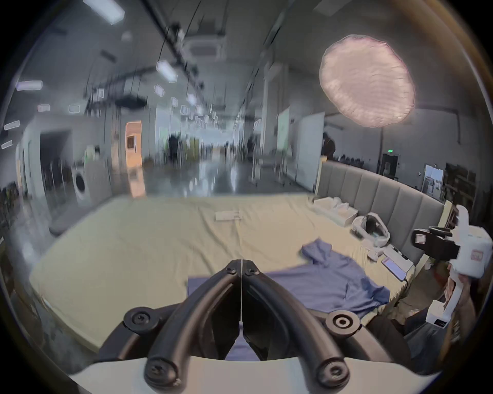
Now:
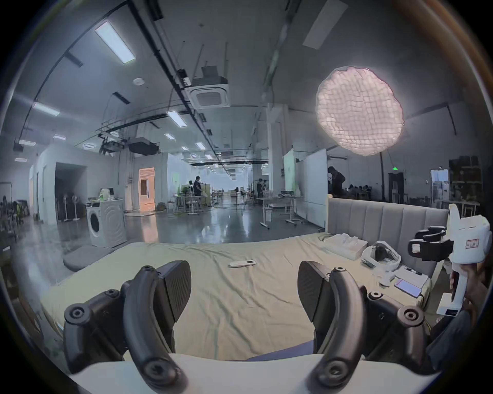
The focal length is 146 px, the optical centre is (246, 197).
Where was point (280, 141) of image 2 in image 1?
[276, 100]
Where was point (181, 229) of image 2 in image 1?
[168, 182]
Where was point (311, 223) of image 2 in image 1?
[299, 185]
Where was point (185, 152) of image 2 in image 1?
[174, 107]
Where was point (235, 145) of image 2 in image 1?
[228, 99]
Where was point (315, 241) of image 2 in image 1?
[305, 201]
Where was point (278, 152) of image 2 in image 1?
[273, 111]
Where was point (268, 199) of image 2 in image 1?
[259, 156]
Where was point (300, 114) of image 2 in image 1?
[300, 75]
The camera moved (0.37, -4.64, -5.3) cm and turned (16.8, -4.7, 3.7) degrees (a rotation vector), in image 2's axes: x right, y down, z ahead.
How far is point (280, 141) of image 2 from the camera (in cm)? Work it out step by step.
In image 1: (276, 100)
Lens distortion: too large to triangulate
Estimated depth ≈ 637.6 cm
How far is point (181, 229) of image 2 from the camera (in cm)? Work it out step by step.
In image 1: (168, 182)
Lens distortion: too large to triangulate
Estimated depth ≈ 354.0 cm
